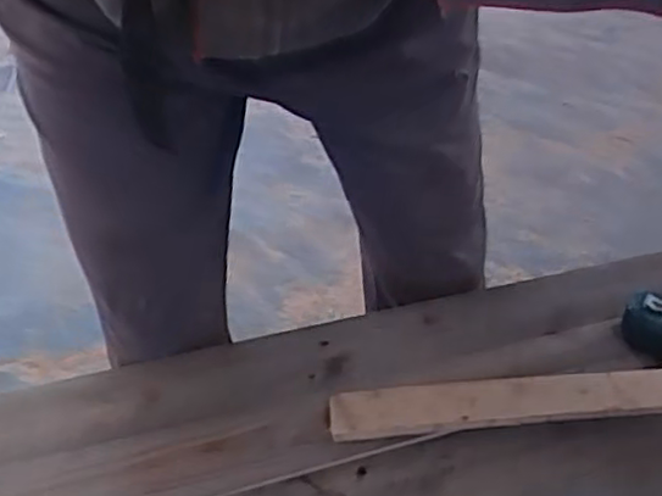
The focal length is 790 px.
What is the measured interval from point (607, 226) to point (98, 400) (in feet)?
5.272

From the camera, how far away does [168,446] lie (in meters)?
0.647

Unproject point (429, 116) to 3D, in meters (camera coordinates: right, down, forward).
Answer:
(0.097, -0.127, 0.778)

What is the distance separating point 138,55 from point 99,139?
117 millimetres

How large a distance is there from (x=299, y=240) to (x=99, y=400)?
1.200 meters

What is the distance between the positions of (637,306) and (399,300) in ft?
0.845

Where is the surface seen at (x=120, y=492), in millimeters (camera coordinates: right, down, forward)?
(-160, 187, 609)

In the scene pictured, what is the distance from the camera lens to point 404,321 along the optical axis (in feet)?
2.562

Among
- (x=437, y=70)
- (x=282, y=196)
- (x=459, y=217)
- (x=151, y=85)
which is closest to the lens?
(x=151, y=85)

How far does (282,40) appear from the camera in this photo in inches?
24.89

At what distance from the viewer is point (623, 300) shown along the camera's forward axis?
0.796 meters

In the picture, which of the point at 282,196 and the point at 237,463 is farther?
the point at 282,196

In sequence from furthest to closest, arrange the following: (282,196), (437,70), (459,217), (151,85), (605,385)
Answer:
1. (282,196)
2. (459,217)
3. (437,70)
4. (605,385)
5. (151,85)

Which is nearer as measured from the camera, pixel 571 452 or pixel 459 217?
pixel 571 452

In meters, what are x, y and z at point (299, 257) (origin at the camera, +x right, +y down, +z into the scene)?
(-0.068, 0.023, 1.776)

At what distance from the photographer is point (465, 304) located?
81.4 centimetres

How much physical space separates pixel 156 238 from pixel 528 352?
35.9 centimetres

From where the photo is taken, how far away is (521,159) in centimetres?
217.4

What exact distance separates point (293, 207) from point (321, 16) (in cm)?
138.3

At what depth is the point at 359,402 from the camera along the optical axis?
0.668 metres

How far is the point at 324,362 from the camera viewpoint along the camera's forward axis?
0.729 m

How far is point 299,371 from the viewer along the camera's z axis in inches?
28.49

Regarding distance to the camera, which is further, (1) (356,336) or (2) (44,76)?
(1) (356,336)
